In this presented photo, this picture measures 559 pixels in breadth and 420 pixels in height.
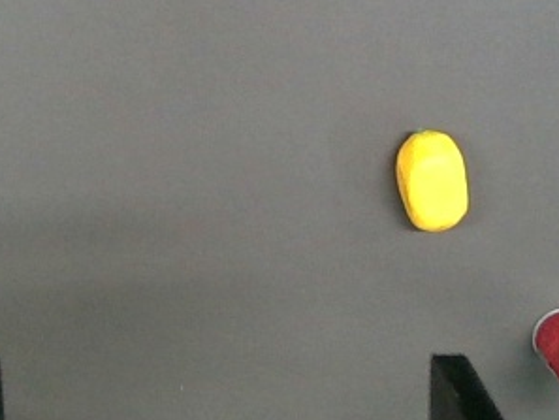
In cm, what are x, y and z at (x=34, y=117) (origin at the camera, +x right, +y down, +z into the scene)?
(-19.8, -7.4, 57.5)

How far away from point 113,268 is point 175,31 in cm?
20.4

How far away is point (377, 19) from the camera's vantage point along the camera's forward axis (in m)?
0.563

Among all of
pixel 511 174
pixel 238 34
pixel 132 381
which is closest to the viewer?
pixel 238 34

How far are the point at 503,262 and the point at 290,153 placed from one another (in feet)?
0.662

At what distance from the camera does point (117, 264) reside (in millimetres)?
611

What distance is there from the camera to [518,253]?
24.44 inches

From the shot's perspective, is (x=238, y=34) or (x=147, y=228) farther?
(x=147, y=228)

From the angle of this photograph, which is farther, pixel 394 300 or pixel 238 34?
pixel 394 300

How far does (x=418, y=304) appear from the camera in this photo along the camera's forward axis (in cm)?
63.0

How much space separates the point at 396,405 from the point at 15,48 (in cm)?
43.9

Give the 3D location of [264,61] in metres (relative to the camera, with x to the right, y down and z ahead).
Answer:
(-0.012, -0.119, 0.569)

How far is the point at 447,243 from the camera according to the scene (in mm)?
616

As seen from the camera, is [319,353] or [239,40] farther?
[319,353]

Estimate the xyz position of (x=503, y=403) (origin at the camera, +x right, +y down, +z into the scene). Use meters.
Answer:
(0.193, 0.166, 0.659)

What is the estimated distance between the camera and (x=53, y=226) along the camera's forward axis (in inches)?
23.63

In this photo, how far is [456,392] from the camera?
0.415 feet

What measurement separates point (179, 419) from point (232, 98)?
284 millimetres

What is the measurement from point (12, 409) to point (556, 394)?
47.2cm

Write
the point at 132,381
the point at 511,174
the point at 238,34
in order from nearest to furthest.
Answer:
the point at 238,34, the point at 511,174, the point at 132,381

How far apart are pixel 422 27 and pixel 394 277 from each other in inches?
8.22

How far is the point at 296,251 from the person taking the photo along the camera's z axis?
2.012 feet

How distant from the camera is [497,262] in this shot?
2.043 feet
